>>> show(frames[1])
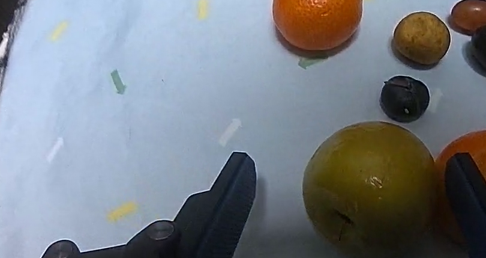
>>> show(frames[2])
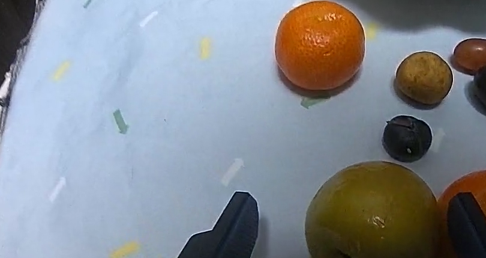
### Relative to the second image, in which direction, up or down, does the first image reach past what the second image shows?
down

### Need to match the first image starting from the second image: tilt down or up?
down

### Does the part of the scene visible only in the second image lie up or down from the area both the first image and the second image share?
up

